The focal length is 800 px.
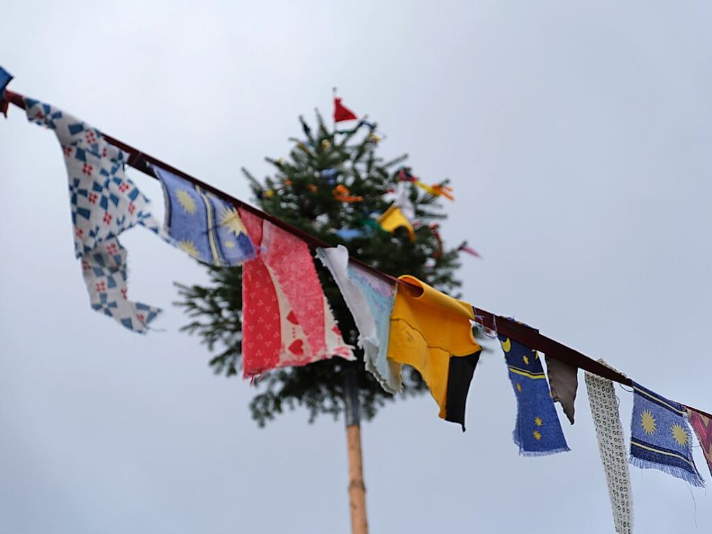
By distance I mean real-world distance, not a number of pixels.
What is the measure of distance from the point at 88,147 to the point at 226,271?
490 centimetres

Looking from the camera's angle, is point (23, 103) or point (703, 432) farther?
point (703, 432)

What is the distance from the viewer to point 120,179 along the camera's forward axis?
2432 mm

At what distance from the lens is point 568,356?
144 inches

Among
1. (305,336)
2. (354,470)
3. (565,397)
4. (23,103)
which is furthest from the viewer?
(354,470)

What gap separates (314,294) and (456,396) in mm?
742

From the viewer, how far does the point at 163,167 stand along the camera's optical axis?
8.61 ft

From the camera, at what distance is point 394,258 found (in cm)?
703

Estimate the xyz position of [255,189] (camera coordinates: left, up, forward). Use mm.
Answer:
(958, 738, 7645)

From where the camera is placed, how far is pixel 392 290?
10.6 ft

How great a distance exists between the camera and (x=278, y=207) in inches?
281

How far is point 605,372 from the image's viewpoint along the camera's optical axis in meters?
3.76

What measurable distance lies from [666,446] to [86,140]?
9.86 feet

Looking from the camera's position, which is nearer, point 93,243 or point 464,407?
point 93,243

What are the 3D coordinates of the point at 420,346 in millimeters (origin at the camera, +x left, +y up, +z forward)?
(-258, -320, 3228)

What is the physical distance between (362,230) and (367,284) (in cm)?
417

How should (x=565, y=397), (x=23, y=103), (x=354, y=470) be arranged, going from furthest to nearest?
(x=354, y=470), (x=565, y=397), (x=23, y=103)

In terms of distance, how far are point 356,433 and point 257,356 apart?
4.26 m

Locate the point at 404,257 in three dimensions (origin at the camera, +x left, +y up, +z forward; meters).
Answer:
(-0.44, 0.09, 7.21)

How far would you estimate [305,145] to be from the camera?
7840 mm

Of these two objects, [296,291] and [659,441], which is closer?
[296,291]

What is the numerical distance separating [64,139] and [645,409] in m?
2.91

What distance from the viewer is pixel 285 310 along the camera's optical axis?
9.91ft
